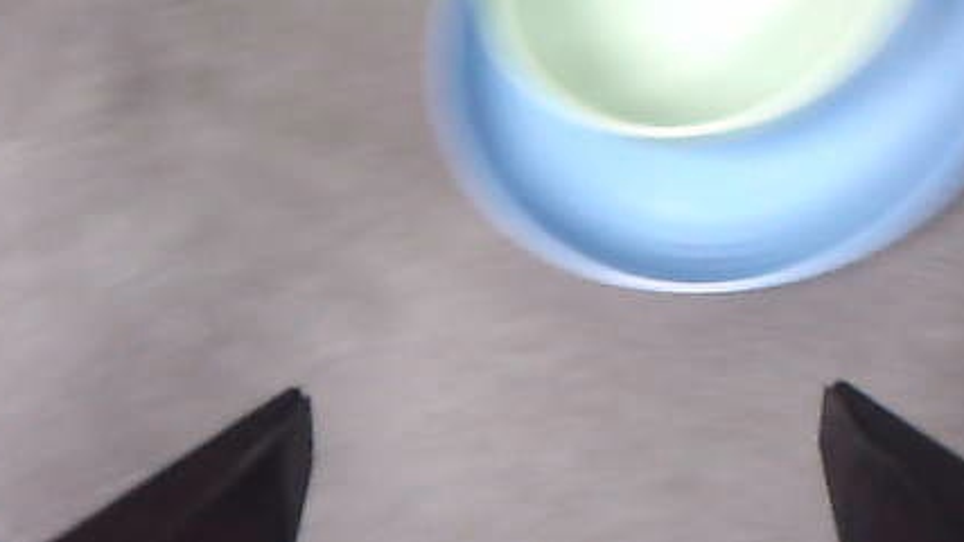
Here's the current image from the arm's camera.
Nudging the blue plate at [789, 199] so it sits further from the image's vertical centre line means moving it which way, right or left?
Right
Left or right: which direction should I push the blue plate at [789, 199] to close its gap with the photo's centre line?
Left
